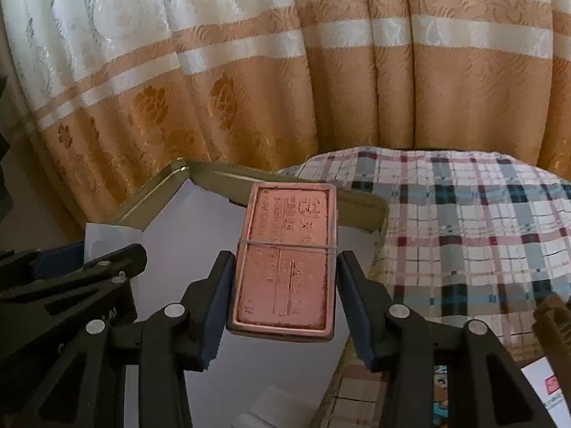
| the copper tin located at (285, 289) or the checked cloth located at (486, 233) farther away | The checked cloth |
| the copper tin located at (285, 289) width across | 41 millimetres |
